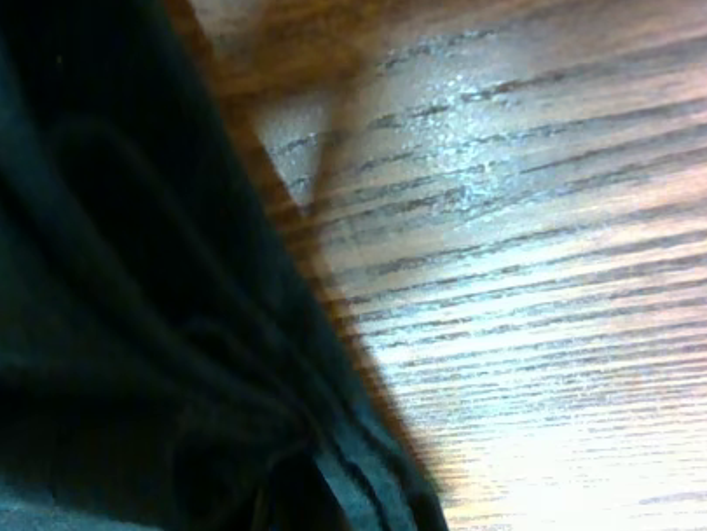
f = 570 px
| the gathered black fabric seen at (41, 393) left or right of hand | left |
